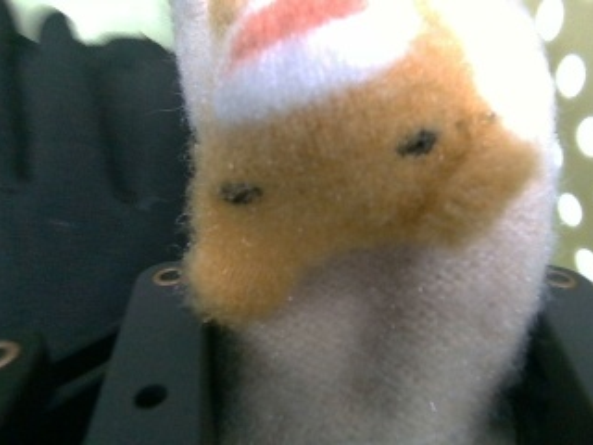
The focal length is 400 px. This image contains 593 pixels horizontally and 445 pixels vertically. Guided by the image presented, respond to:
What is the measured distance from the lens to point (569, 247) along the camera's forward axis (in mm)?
99

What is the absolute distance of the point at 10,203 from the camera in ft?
0.346

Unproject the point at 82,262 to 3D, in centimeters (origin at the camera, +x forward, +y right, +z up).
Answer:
(9.8, -5.1, -1.0)

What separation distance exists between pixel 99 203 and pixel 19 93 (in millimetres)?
39

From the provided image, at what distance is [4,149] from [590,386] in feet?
0.444

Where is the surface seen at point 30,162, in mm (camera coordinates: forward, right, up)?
(108, -70, 16)

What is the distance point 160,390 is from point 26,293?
60 millimetres

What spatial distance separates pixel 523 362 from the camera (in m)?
0.065

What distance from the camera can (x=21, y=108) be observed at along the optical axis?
0.112m

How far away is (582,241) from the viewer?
9.6 cm

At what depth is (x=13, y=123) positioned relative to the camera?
0.111 meters

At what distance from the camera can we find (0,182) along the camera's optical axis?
0.107m

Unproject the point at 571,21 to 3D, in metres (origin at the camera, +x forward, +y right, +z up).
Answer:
(0.083, 0.059, 0.043)

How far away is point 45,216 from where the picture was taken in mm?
105

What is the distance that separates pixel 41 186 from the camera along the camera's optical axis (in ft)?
0.350
